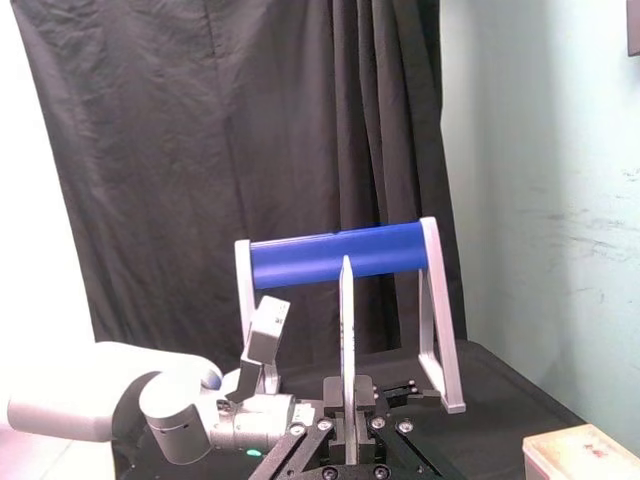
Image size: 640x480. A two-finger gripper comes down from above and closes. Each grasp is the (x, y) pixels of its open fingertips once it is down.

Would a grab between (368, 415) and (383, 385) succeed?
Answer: No

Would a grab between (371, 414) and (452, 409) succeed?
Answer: Yes

